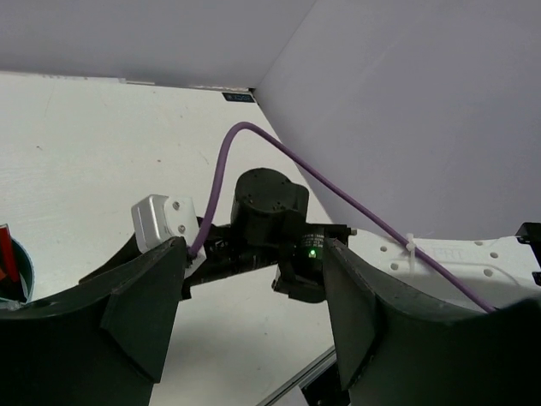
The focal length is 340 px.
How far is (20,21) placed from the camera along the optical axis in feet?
1.863

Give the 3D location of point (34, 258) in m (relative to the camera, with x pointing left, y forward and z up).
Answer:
(0.334, 0.464, -0.078)

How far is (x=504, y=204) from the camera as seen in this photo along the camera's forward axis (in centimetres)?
65.8

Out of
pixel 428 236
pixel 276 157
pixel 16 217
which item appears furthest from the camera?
pixel 276 157

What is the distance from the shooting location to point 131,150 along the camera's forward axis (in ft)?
2.157

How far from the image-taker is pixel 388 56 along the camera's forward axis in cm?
76.6

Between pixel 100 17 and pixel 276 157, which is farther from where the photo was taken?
pixel 276 157

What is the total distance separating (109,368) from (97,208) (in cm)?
53.9

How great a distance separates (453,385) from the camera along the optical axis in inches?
2.03

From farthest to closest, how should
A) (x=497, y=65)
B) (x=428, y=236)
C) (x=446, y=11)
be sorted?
(x=428, y=236), (x=446, y=11), (x=497, y=65)

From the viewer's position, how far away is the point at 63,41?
2.072 ft

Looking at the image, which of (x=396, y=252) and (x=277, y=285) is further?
(x=277, y=285)

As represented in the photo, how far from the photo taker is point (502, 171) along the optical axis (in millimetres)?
652

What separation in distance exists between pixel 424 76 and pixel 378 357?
776mm

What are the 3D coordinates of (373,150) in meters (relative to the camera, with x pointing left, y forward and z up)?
(-0.253, 0.828, 0.129)

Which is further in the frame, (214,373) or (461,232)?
(461,232)

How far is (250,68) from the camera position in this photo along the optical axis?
3.172 feet

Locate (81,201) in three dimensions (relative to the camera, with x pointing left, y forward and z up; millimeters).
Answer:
(312, 546, 2)

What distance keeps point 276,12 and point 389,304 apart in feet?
2.986

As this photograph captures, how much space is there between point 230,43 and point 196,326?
682mm

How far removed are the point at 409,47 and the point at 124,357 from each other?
0.820m

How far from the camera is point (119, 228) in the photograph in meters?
0.558

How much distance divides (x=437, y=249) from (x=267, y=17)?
0.741 metres
